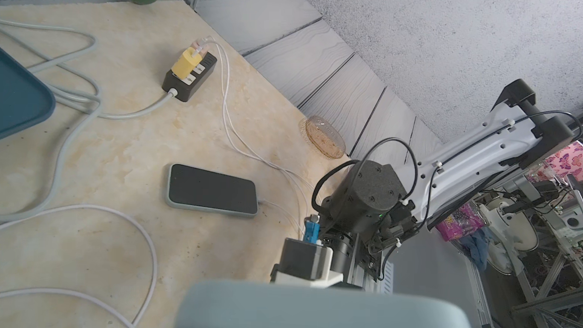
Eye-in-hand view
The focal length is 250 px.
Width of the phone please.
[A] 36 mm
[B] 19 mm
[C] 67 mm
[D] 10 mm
C
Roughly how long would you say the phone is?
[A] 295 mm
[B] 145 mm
B
